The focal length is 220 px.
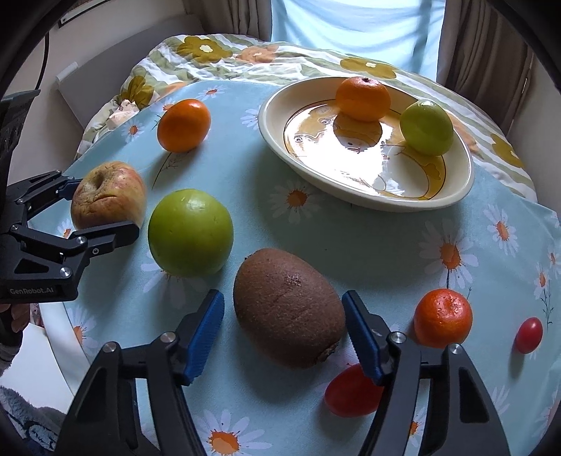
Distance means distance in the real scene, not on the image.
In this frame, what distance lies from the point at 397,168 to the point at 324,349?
6.14 inches

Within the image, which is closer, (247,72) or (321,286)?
(321,286)

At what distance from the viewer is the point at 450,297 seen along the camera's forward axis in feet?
0.30

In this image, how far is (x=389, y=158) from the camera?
0.17 meters

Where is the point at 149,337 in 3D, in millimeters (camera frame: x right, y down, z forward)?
(-92, 68, 118)

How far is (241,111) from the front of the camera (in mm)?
231

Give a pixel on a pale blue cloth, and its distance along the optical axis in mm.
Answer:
[368,245], 138 mm

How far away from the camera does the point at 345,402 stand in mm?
78

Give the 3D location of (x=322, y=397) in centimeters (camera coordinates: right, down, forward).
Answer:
(2.4, 9.0, 9.7)

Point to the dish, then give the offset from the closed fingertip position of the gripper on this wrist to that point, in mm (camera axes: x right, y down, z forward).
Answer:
(452, 196), offset (114, -65, -21)

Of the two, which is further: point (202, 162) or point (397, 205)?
point (202, 162)

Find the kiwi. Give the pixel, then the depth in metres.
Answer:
(289, 307), 0.089 metres

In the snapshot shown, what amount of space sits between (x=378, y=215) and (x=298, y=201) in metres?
0.06

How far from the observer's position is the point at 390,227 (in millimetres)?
142

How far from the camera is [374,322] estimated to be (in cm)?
8.3

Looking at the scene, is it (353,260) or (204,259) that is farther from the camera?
(353,260)

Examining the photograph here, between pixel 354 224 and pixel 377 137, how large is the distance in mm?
105

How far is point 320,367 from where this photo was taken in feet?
0.35

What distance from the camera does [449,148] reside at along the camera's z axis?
15.0cm

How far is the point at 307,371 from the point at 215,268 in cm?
8.0
